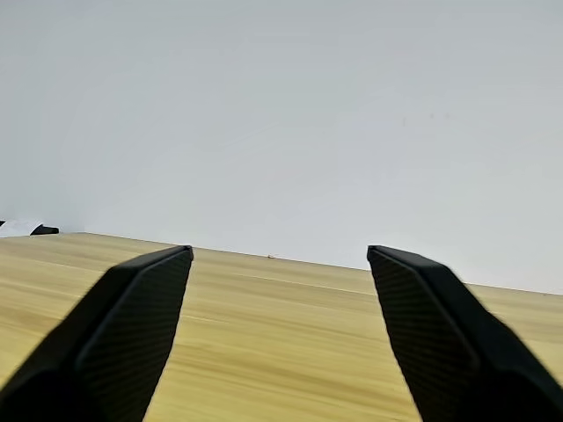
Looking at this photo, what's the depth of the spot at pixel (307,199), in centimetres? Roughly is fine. 77 cm, roughly.
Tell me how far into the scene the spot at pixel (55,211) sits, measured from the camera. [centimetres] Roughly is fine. Roughly 97 cm.
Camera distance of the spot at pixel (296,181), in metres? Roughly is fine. It's 0.77 m away.
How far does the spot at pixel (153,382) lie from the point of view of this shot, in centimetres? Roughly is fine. Around 8 cm.
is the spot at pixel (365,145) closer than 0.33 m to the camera nope
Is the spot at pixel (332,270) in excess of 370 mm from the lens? yep
